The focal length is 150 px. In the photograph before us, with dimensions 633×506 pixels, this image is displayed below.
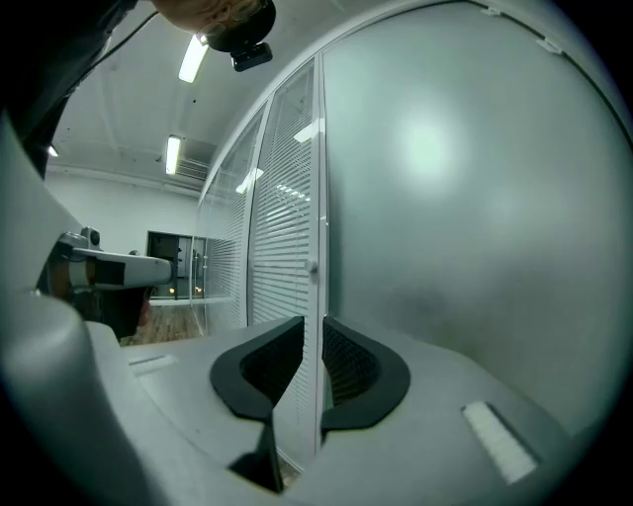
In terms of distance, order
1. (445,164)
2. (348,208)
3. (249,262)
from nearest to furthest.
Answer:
(445,164) → (348,208) → (249,262)

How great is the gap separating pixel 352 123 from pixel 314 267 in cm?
36.5

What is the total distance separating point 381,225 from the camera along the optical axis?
9.83 inches

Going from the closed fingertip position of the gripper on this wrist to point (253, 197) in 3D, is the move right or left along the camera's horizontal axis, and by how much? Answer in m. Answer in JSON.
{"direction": "left", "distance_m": 0.271}

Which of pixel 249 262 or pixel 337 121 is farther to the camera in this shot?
pixel 249 262

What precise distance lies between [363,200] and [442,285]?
20.0cm

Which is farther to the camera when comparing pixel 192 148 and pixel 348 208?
pixel 192 148

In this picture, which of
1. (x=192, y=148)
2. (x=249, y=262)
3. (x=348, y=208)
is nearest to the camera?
(x=348, y=208)

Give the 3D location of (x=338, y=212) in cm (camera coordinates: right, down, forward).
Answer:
(4.8, -7.3, 31.6)

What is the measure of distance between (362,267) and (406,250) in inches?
3.33

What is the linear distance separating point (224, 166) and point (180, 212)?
2.936m

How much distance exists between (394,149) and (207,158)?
4192 mm

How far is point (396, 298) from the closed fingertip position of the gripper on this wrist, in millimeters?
181

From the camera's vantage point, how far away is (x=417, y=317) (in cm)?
19.2

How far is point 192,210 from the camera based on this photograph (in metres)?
3.112

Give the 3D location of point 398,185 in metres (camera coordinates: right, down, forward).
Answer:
(0.142, -0.107, 0.231)

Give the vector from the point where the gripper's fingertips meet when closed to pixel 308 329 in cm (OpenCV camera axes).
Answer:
(-1.4, 14.6, 22.4)

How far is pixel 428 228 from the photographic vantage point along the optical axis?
0.195 metres

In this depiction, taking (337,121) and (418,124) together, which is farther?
(337,121)

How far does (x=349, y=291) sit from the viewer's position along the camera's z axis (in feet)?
0.926

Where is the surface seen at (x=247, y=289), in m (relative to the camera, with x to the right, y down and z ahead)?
(-0.288, 0.178, 0.579)

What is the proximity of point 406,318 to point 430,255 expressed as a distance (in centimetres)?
10.6

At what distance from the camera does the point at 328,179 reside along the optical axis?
1.126ft

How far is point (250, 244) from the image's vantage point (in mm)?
587

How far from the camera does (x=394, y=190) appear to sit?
0.236 metres

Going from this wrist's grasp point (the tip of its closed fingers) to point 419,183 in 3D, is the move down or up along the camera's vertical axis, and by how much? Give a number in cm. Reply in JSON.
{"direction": "up", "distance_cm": 15.6}

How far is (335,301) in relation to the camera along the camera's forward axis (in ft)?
0.992
